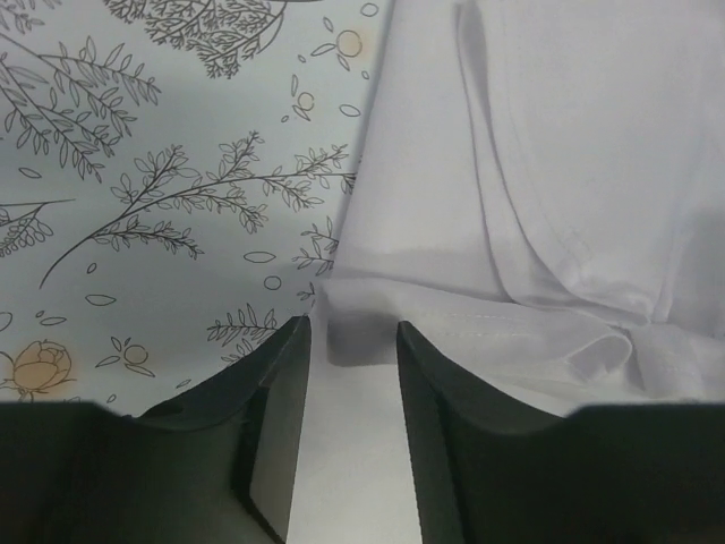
the white cloth at (574, 130) lateral position vs fingertips: Right by 96 mm
forward gripper travel left to the white cloth at (574, 130): 89 mm
